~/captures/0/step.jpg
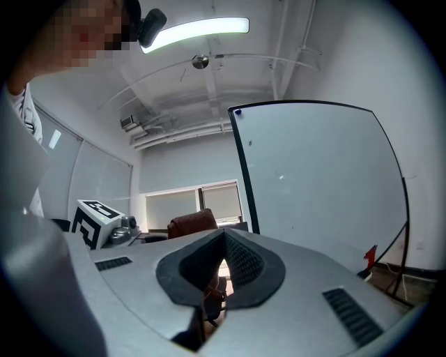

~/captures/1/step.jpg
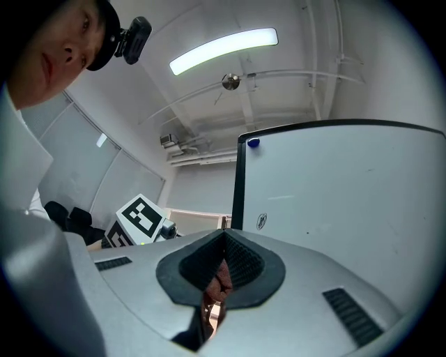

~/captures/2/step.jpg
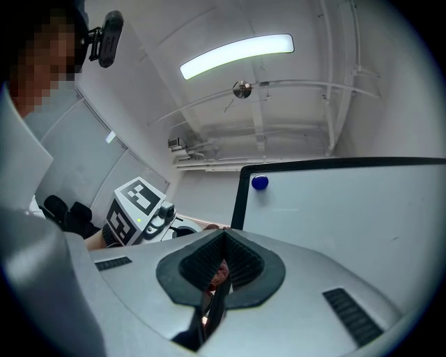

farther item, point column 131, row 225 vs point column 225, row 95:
Point column 225, row 95
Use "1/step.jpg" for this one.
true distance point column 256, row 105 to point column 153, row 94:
2.191 m
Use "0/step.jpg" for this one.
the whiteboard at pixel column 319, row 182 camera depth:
0.304 m
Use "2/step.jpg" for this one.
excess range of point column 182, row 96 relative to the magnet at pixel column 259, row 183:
1.575 m
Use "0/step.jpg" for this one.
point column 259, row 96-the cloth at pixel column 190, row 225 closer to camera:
The cloth at pixel column 190, row 225
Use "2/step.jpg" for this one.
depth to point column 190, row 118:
2.165 m
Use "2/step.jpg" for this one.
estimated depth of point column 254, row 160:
1.690 m
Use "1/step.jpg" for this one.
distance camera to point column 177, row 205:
2.238 m
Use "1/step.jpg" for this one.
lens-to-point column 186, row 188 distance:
2.365 m
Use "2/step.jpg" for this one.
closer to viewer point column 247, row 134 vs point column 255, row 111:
Point column 255, row 111
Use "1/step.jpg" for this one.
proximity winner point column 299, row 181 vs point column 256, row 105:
Point column 299, row 181
